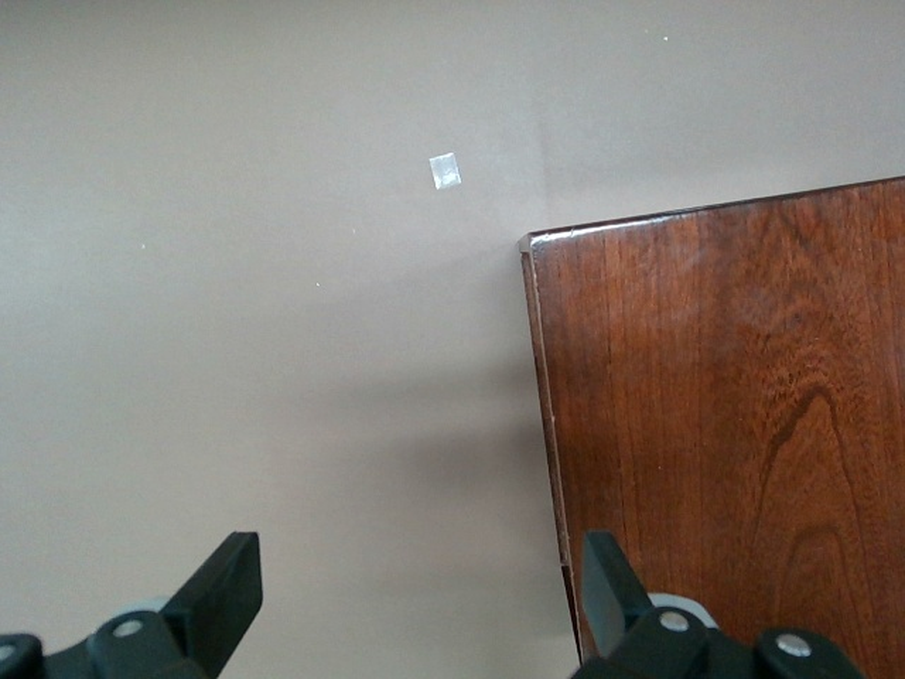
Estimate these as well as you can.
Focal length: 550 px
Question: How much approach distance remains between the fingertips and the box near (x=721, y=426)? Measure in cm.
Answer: 16.7

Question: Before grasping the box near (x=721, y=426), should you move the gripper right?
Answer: Yes

